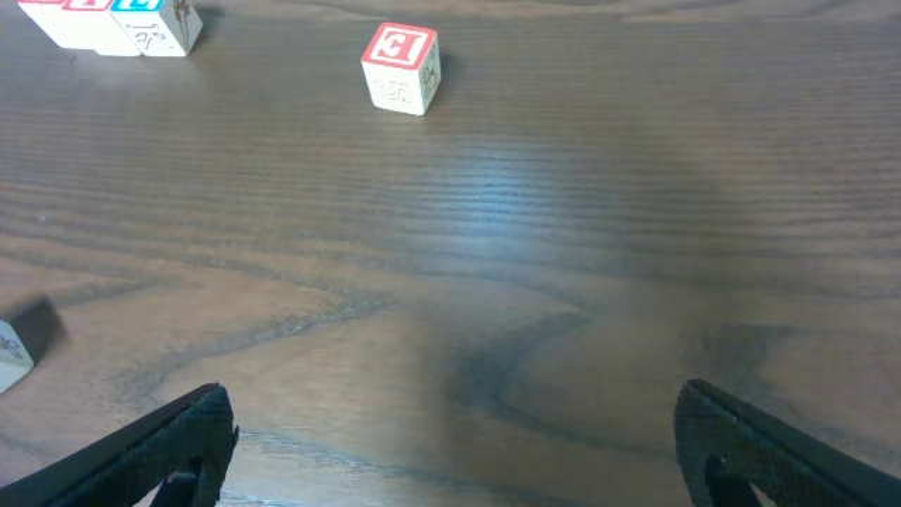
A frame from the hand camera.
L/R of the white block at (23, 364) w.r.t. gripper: left
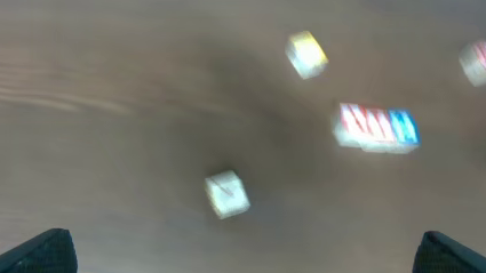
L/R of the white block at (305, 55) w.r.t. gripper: right
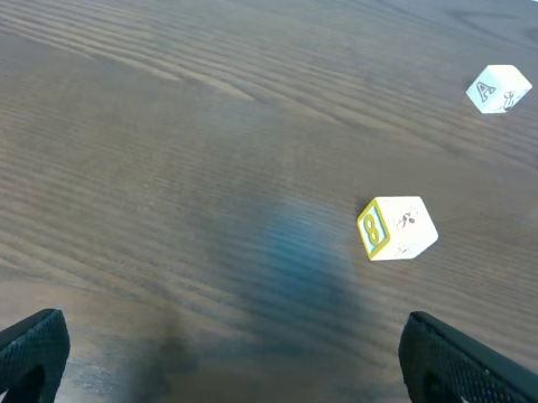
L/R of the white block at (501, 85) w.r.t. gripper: right
